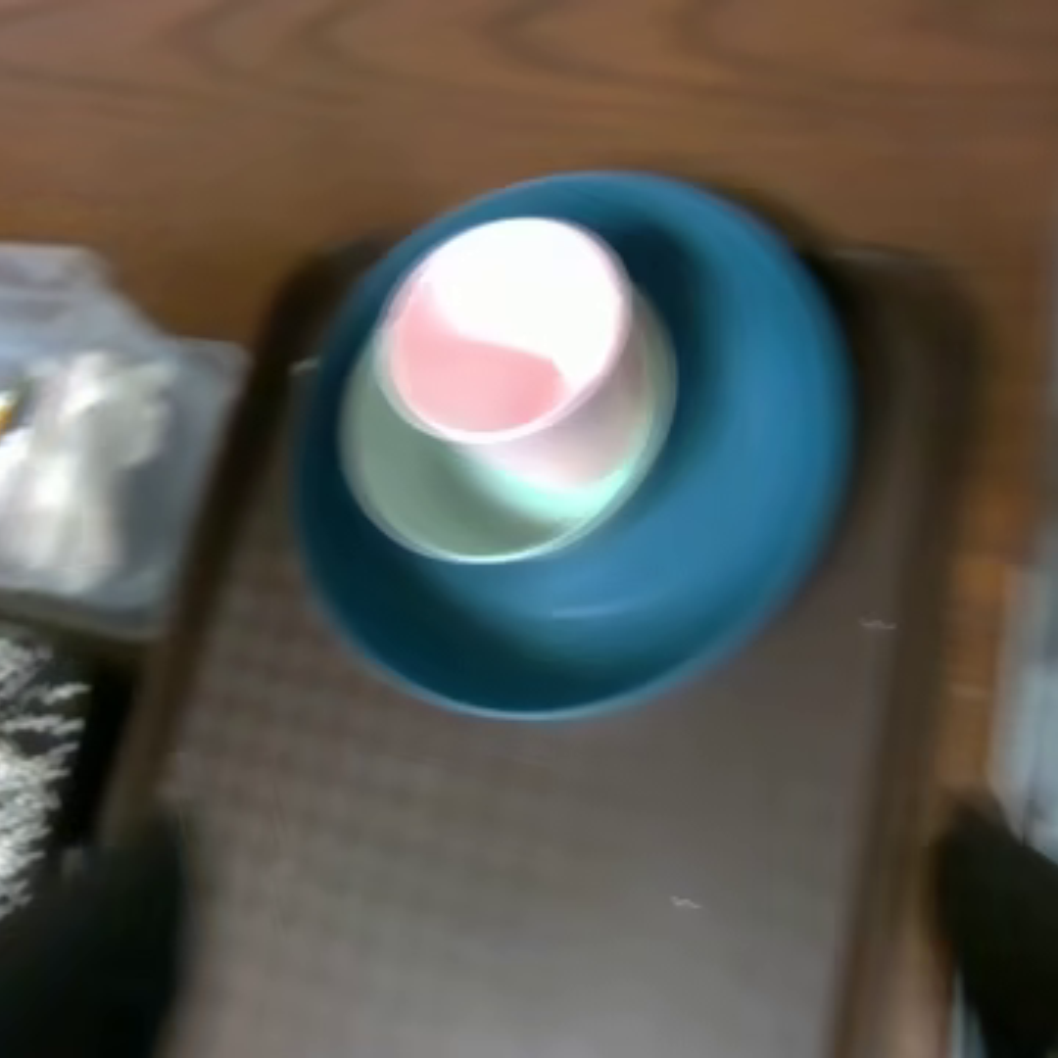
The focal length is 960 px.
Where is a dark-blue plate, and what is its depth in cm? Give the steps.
Position in the image: (548, 636)
Endpoints: (298, 446), (850, 446)
Span in pixels = 850 - 298 = 552 px
Real span ≈ 20.2 cm
Depth = focal length * real span / span in pixels = 960 * 20.2 / 552 = 35.1 cm
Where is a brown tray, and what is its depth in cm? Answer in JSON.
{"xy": [589, 886], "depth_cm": 33.1}
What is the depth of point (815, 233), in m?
0.375
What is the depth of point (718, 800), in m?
0.325
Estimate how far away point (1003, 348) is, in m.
0.338
